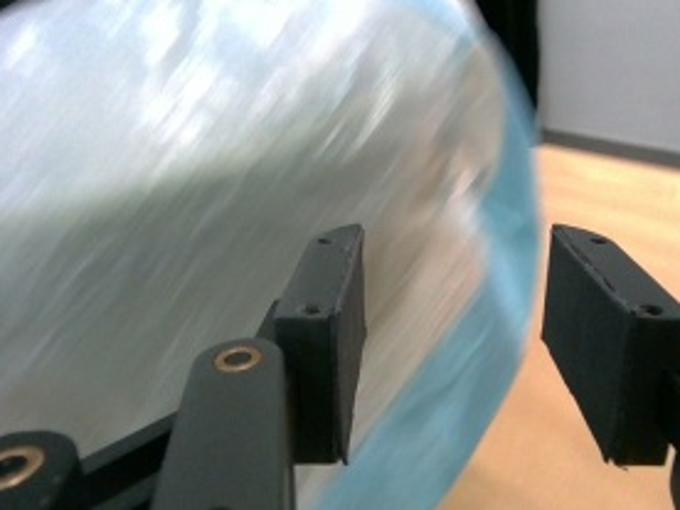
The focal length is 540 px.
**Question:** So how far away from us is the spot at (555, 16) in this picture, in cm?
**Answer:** I'd say 172.4 cm.

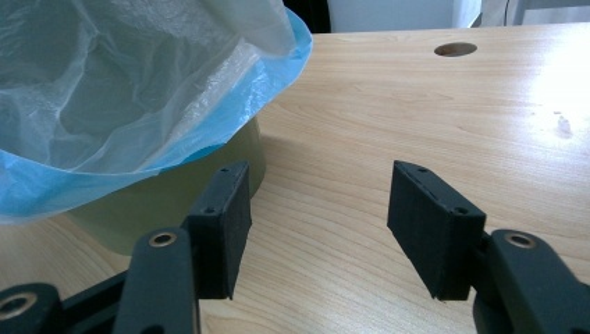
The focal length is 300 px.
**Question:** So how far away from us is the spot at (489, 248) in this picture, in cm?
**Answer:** I'd say 6.6 cm.

